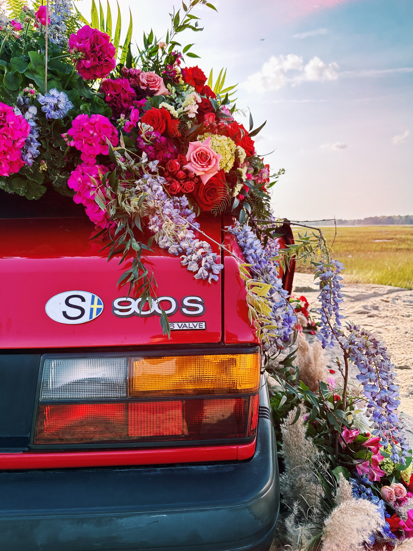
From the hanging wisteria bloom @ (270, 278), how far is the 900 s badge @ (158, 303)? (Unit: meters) 0.316
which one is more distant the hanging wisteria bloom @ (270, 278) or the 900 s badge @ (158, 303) hanging wisteria bloom
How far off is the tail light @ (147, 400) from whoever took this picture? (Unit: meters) 0.937
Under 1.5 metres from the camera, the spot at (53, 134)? Yes.
